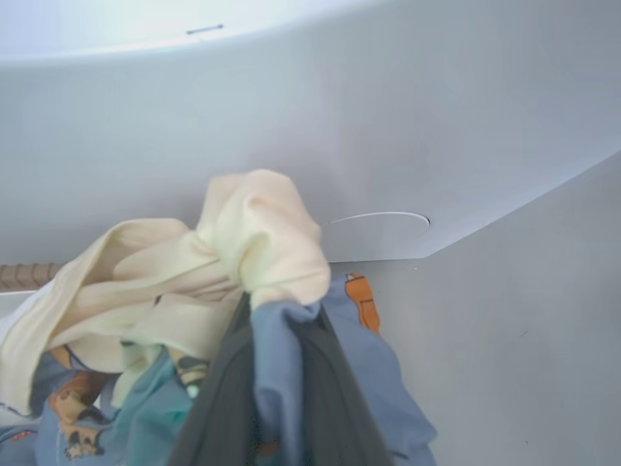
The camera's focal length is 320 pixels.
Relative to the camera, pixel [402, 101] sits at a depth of 4 inches.
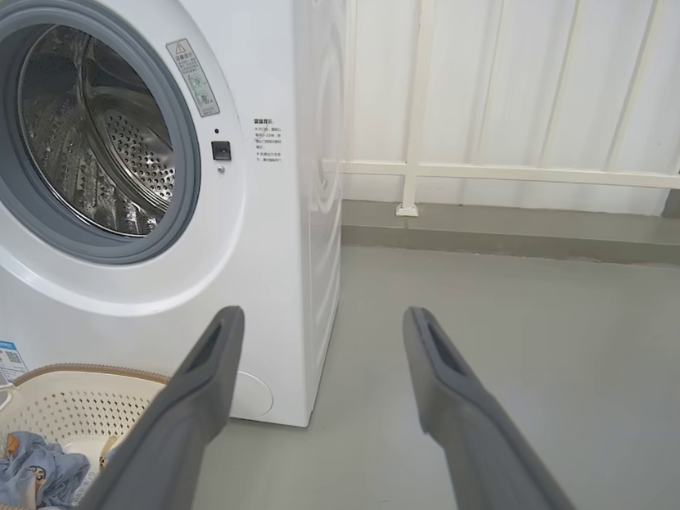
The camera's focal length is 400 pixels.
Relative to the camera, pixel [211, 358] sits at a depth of 3 inches.
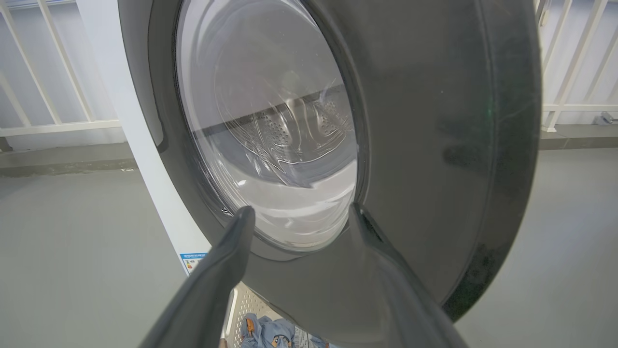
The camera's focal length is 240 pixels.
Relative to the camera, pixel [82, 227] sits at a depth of 32 inches.
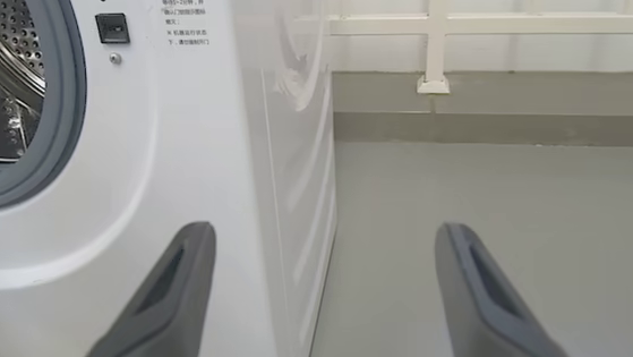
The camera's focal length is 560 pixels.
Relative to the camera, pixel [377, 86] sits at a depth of 50 inches.
